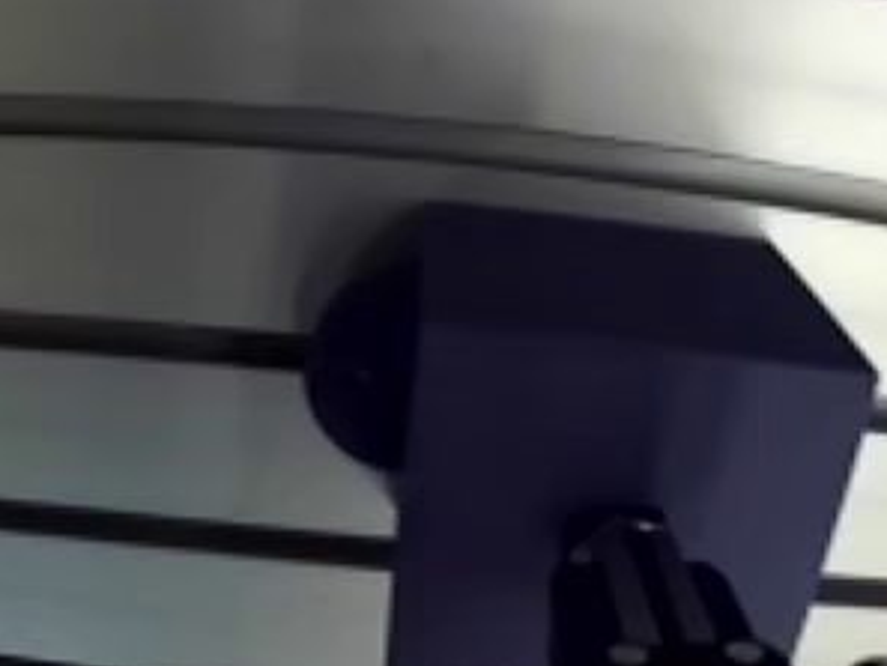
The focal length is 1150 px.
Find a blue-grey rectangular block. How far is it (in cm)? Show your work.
Position in the image: (643, 374)
Opposite edges: (406, 452), (847, 479)
Span in the image = √((847 − 406)² + (479 − 452)²) = 442 px
Physical span ≈ 7.4 cm
Distance from the camera = focal length × physical span / span in the image = 1150 × 7.4 / 442 = 19.3 cm
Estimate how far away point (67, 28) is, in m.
0.214
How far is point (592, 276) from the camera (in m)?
0.201
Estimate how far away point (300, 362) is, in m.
0.256
